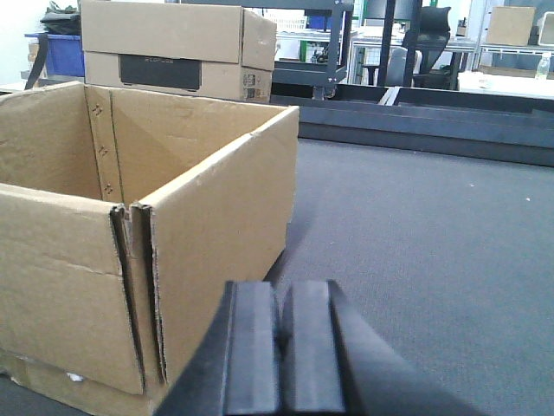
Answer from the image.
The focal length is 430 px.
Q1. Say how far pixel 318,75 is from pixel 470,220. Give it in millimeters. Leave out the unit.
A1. 1039

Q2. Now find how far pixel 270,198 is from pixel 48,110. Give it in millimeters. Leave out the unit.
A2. 297

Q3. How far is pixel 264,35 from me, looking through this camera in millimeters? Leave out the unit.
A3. 1114

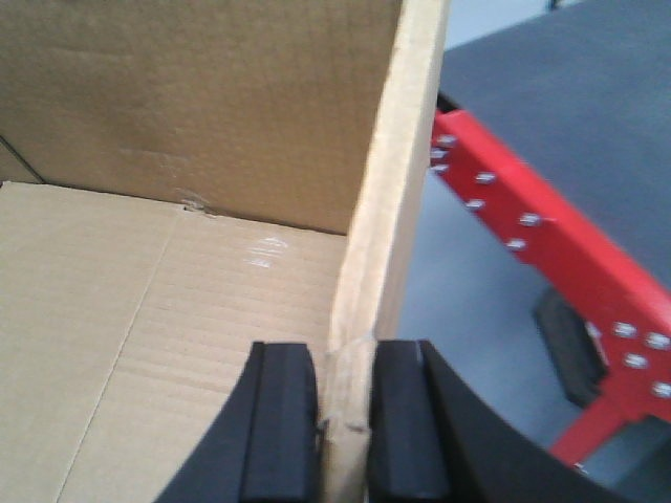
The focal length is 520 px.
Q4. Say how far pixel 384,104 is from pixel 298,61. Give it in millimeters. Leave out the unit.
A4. 120

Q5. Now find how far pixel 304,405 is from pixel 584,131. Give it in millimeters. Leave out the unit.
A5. 646

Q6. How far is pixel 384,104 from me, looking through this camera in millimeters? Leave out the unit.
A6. 126

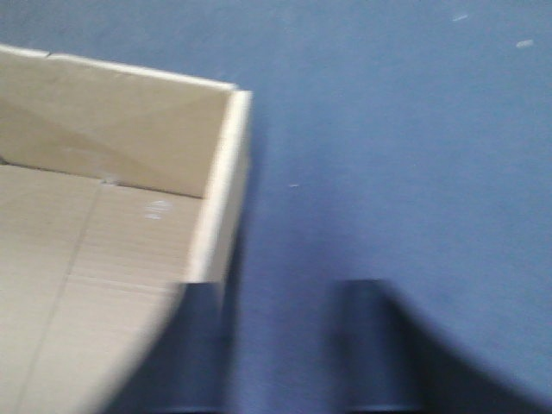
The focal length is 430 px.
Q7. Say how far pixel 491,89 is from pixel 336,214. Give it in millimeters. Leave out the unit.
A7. 275

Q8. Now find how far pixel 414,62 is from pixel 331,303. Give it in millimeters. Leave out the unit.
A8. 353

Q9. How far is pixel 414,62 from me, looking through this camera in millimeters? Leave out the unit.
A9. 563

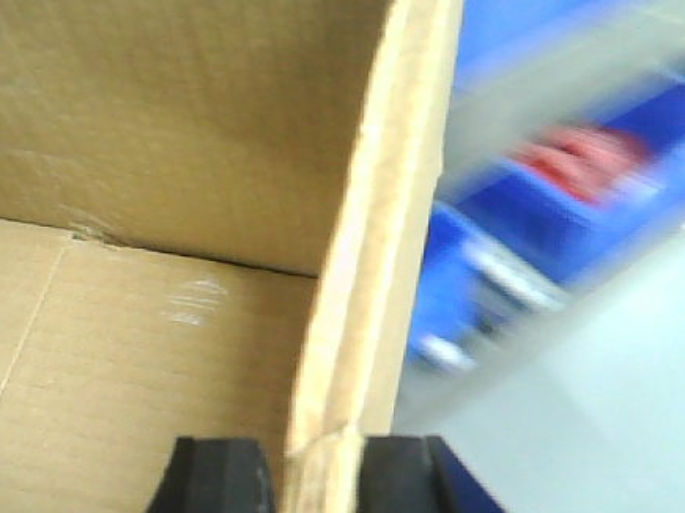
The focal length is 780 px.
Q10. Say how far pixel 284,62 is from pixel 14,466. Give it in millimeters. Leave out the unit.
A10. 192

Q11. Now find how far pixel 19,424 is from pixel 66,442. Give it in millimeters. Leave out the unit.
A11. 22

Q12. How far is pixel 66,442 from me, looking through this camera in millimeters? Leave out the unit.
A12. 304

